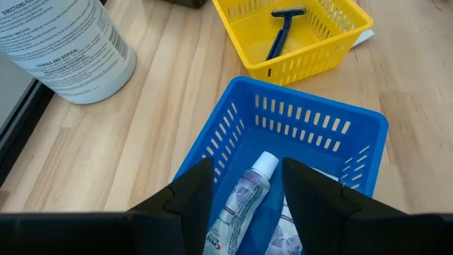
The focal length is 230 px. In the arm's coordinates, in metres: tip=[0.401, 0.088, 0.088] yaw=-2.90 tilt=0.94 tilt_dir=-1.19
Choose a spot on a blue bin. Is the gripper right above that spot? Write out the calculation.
Blue bin: at (270, 117)
Where the gripper would land: (263, 213)
Gap right in the image ≈ 0.014 m
Gap up in the image ≈ 0.073 m
Image right, in the arm's axes = (cos(yaw), sin(yaw)) = (cos(-2.90), sin(-2.90)) = (-0.971, -0.239)
Image up, in the arm's axes = (-sin(yaw), cos(yaw)) = (0.239, -0.971)
Move = gap right × image right + gap up × image up = 0.014 × (-0.971, -0.239) + 0.073 × (0.239, -0.971) = (0.004, -0.074) m
Target = tip + move = (0.401, 0.088) + (0.004, -0.074) = (0.405, 0.014) m
Distance to move = √(0.004² + (-0.074)²) = 0.074 m
Lined up (within 0.02 m)? 0.074 ≥ 0.02, so no
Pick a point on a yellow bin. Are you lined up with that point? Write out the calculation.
Yellow bin: at (326, 30)
Where the gripper would land: (263, 213)
Gap right in the image ≈ 0.084 m
Gap up in the image ≈ 0.174 m
Image right, in the arm's axes = (cos(yaw), sin(yaw)) = (cos(-2.90), sin(-2.90)) = (-0.971, -0.239)
Image up, in the arm's axes = (-sin(yaw), cos(yaw)) = (0.239, -0.971)
Move = gap right × image right + gap up × image up = 0.084 × (-0.971, -0.239) + 0.174 × (0.239, -0.971) = (-0.040, -0.189) m
Target = tip + move = (0.401, 0.088) + (-0.040, -0.189) = (0.361, -0.101) m
Distance to move = √((-0.040)² + (-0.189)²) = 0.193 m
Lined up (within 0.02 m)? 0.193 ≥ 0.02, so no
